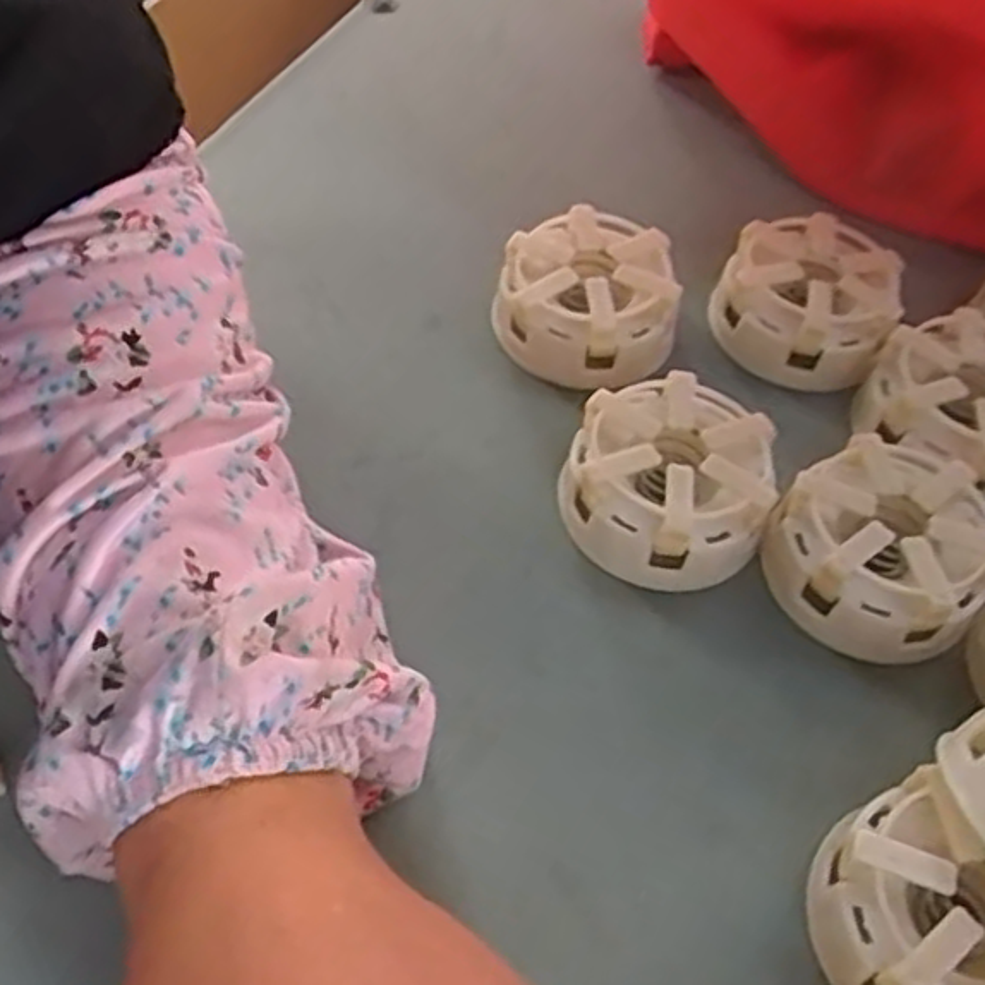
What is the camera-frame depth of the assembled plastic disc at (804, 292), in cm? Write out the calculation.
Opposite edges: (707, 307), (903, 307)
Real size across the view ≈ 7.5 cm
Apparent size = 903 - 707 = 196 px
Focal length ≈ 1040 px
Depth = focal length * real size / apparent size = 1040 * 7.5 / 196 = 39.8 cm
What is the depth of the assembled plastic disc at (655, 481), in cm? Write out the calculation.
Opposite edges: (556, 489), (777, 489)
Real size across the view ≈ 7.1 cm
Apparent size = 777 - 556 = 221 px
Depth = focal length * real size / apparent size = 1040 * 7.1 / 221 = 33.4 cm
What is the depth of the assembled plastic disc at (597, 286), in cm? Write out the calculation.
Opposite edges: (492, 301), (680, 301)
Real size across the view ≈ 6.9 cm
Apparent size = 680 - 492 = 188 px
Depth = focal length * real size / apparent size = 1040 * 6.9 / 188 = 38.2 cm
